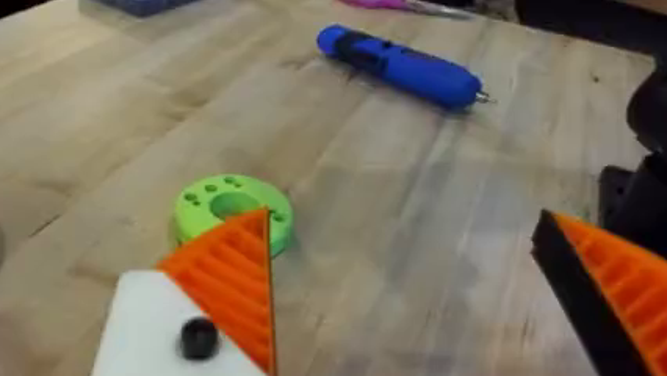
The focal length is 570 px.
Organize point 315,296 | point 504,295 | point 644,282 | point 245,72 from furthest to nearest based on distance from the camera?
point 245,72, point 504,295, point 315,296, point 644,282

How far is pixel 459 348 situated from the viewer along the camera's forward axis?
14.66 inches

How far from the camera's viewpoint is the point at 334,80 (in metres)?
0.670

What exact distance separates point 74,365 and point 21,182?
0.189 metres

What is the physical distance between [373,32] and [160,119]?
0.386 meters

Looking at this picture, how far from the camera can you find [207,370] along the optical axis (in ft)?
0.467

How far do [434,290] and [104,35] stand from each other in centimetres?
51.1

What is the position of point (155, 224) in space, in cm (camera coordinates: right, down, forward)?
(-13.4, 2.8, 41.7)

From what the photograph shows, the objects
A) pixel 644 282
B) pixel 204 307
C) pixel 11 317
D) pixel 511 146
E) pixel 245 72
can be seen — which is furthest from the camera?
pixel 245 72

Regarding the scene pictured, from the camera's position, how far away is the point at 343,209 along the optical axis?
47.3 cm

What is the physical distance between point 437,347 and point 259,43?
1.592 feet

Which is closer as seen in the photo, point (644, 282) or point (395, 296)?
point (644, 282)

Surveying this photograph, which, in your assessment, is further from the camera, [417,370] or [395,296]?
[395,296]

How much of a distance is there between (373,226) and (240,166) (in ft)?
0.423

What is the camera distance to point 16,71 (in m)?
0.574

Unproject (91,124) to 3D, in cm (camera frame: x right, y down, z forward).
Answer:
(-22.6, -6.0, 51.5)

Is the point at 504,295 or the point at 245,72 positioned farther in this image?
the point at 245,72

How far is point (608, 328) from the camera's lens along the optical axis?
13.9 cm

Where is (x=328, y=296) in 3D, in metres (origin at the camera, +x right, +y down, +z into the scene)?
(-0.004, 0.074, 0.389)

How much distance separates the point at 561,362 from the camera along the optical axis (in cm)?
37.9

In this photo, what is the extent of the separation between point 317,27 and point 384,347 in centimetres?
54.4

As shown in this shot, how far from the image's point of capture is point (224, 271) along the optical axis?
6.90 inches

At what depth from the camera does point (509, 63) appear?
78.8 cm
